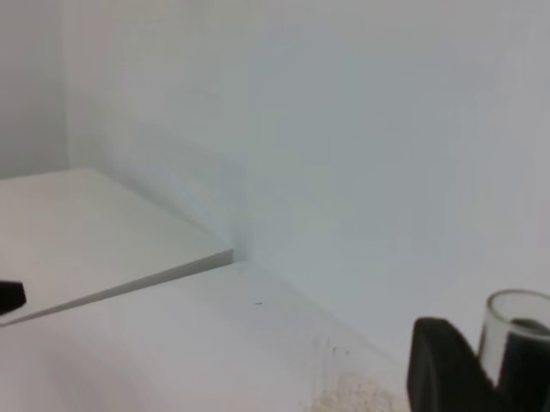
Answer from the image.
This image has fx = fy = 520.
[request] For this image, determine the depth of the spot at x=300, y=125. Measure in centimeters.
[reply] 71.4 cm
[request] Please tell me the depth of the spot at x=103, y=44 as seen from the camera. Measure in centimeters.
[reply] 105.1 cm
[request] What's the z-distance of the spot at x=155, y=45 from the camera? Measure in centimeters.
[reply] 92.1 cm
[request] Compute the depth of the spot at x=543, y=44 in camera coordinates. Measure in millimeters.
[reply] 468 mm
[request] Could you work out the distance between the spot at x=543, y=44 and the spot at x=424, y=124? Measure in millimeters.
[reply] 140 mm
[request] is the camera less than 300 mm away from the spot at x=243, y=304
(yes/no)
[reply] No
